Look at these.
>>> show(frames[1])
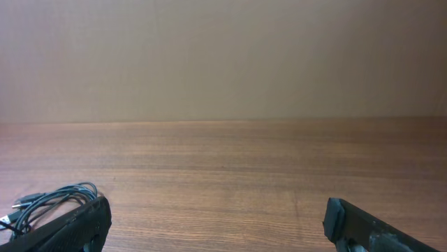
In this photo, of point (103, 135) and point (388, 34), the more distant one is point (103, 135).
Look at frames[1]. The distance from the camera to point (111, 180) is 42 cm.
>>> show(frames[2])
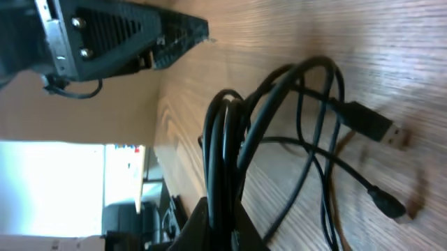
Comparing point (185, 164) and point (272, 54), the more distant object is point (185, 164).
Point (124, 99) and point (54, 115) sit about 22 cm from each other.
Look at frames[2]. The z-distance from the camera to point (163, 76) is 76 cm.
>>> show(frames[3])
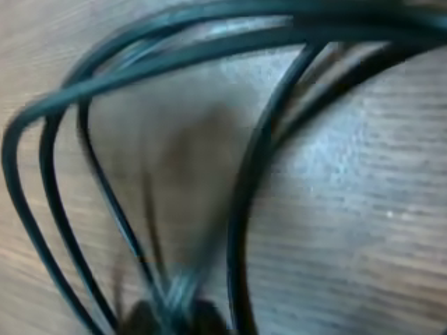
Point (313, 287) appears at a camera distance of 11 cm.
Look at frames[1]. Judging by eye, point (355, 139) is 50 cm from the camera.
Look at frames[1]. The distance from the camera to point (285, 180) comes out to 39 cm.
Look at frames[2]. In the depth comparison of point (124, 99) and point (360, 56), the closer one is point (360, 56).
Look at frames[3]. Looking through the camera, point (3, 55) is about 21 cm away.
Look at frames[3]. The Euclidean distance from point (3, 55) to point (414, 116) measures 18 cm.
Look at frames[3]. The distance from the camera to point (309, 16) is 10 cm.
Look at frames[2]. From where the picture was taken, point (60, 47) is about 17 cm away.
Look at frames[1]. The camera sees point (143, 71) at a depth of 60 cm.
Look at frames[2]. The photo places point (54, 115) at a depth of 72 cm.
